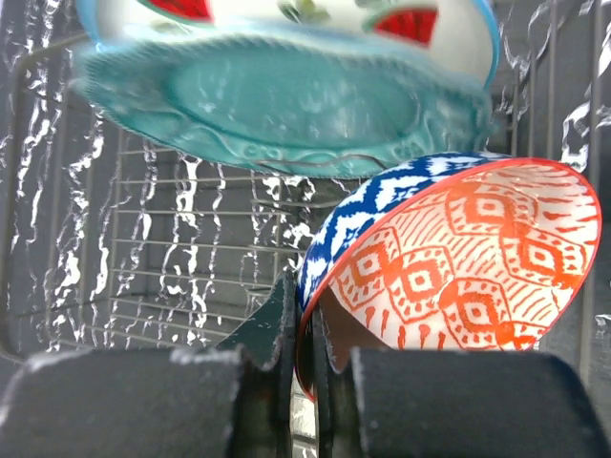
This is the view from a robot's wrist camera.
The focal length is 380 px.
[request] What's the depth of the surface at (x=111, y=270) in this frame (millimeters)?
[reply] About 417 millimeters
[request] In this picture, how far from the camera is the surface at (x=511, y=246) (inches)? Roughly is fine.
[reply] About 6 inches
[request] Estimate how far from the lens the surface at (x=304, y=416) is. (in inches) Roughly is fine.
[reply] About 12 inches
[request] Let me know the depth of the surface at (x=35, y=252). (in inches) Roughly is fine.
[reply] About 19 inches
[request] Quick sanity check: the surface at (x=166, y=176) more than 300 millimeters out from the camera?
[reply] Yes
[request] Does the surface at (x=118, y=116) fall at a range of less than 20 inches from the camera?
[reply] Yes
